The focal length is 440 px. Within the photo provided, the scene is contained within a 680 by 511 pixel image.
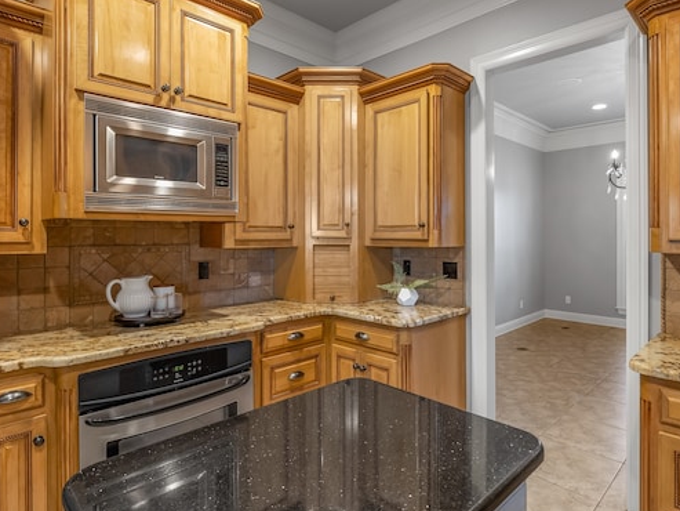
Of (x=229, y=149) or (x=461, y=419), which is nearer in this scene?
(x=461, y=419)

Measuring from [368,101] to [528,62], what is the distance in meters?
1.06

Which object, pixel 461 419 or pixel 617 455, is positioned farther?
pixel 617 455

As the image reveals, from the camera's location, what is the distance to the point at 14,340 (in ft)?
6.94

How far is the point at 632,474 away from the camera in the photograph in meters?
2.24

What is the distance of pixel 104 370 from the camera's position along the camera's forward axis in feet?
6.32

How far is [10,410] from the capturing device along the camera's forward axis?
5.84 ft

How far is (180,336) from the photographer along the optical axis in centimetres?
214

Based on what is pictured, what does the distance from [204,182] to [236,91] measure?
0.56 m

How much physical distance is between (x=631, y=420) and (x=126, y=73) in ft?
9.94

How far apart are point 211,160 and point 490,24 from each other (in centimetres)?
199

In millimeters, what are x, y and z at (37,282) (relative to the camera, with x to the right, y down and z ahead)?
(-1523, 134, 2317)

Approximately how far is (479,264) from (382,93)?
1.32m

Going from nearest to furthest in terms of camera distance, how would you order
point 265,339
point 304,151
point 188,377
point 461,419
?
point 461,419
point 188,377
point 265,339
point 304,151

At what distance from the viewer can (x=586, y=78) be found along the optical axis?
14.8 feet

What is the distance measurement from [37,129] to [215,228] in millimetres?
1033

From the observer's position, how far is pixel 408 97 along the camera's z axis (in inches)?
111

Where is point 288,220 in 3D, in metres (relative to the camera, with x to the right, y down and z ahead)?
(-0.35, -0.24, 3.05)

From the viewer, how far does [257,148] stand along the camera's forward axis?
2893mm

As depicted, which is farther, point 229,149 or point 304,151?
point 304,151

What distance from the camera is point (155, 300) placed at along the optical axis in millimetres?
2497

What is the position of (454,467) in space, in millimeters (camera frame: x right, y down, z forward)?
(222, 409, 849)

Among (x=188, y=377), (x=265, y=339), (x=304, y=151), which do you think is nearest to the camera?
(x=188, y=377)
